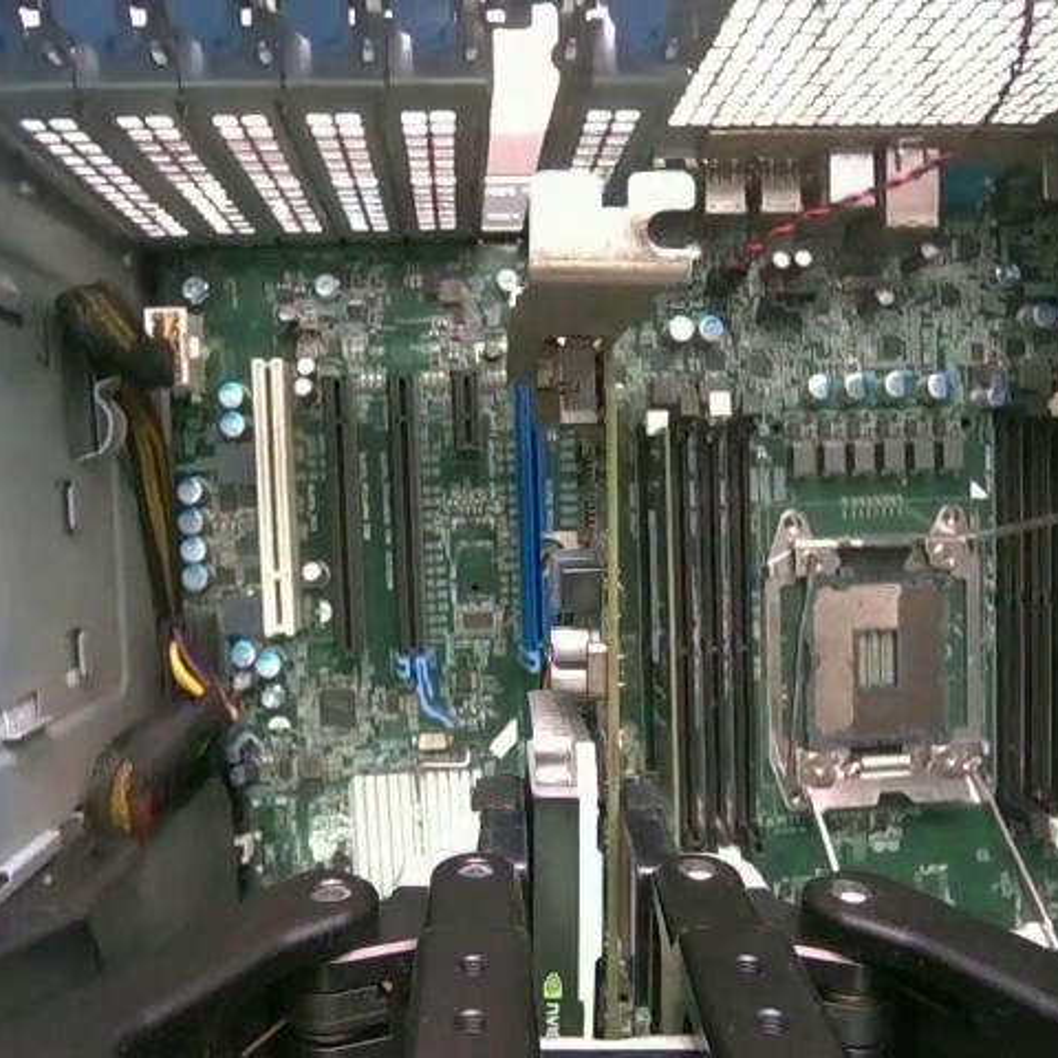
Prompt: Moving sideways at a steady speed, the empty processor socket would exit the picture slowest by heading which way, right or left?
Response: left

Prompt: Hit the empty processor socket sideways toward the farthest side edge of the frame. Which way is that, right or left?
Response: left

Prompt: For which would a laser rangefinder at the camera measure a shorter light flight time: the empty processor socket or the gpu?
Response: the gpu

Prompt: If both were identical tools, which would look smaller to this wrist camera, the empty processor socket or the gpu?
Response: the empty processor socket

